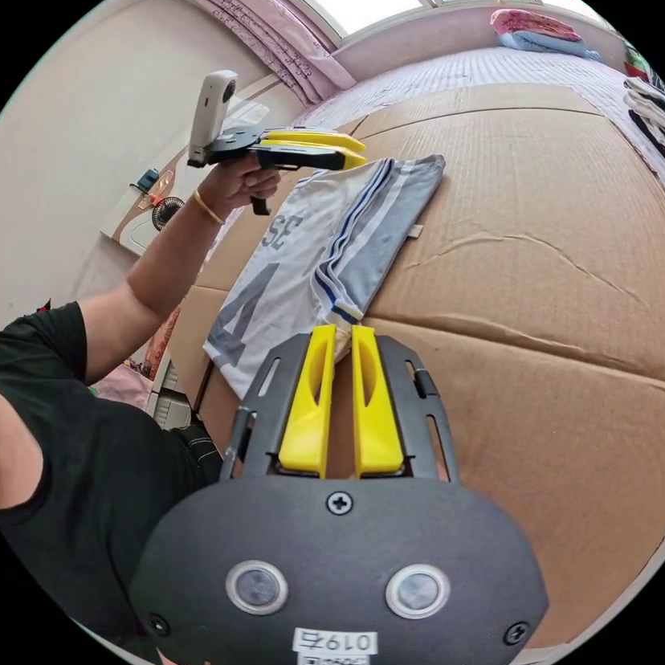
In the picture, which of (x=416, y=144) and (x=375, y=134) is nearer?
(x=416, y=144)

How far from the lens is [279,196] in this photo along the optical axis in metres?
0.904

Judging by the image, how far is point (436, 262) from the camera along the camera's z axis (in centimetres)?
31.0

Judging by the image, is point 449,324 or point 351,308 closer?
point 449,324

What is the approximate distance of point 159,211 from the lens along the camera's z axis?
1276 mm

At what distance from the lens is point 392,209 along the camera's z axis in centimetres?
39.9

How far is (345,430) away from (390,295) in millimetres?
209

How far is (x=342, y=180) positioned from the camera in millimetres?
543

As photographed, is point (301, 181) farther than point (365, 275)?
Yes

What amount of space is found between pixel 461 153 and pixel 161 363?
197.1 cm

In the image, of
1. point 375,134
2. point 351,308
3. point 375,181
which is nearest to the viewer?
point 351,308

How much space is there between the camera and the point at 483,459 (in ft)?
0.598

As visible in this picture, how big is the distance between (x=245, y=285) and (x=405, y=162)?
1.831 ft

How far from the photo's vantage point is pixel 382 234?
0.381 metres

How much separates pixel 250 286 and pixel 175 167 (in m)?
2.198

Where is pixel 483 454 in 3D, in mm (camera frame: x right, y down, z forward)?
(159, 129, 185)

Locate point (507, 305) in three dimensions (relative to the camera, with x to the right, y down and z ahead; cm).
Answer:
(21.5, -3.3, 22.5)

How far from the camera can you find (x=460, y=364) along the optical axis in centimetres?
23.8

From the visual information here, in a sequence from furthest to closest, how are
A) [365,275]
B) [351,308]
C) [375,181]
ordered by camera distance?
[375,181] → [365,275] → [351,308]

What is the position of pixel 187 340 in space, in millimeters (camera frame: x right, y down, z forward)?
(-649, 35, 890)

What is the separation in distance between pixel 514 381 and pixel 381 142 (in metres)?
0.814

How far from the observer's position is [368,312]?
0.349 meters

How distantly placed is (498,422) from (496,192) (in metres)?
0.372
